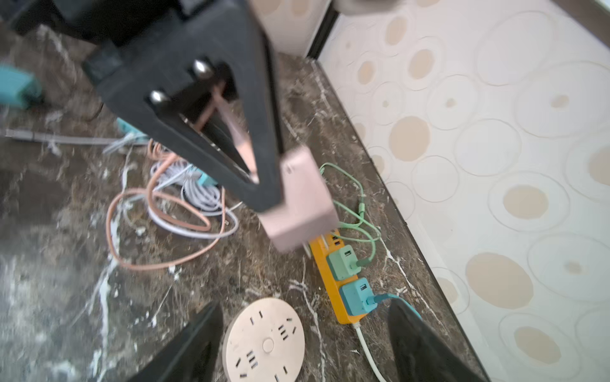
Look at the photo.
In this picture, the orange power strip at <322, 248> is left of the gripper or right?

right

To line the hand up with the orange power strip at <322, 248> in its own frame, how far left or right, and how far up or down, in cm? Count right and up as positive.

(3.4, -15.9)

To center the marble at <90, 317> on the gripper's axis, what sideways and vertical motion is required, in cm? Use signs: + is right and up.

(-22.9, -13.1)

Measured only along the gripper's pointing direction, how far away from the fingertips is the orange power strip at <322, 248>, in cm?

21.7

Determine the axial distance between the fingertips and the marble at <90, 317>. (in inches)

3.4

